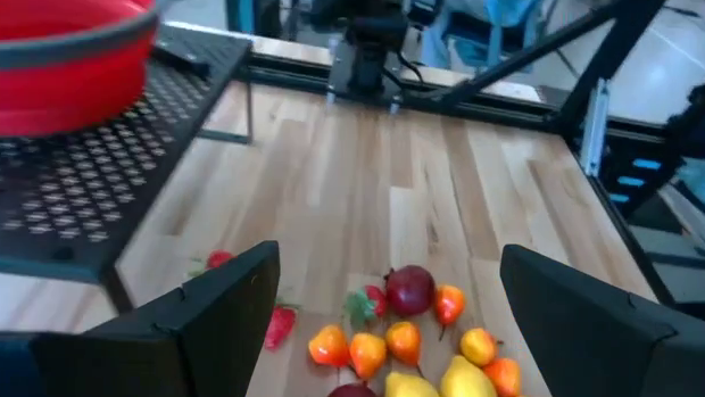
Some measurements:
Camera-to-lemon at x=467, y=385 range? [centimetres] Roughly 29.0 cm from the viewpoint.
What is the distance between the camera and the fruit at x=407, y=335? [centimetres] Looks like 32.3 cm.
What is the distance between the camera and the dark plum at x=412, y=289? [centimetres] Roughly 34.7 cm from the viewpoint.
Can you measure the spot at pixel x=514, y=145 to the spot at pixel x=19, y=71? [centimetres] 65.5 cm
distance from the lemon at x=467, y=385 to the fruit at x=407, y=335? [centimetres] I'd say 6.2 cm.
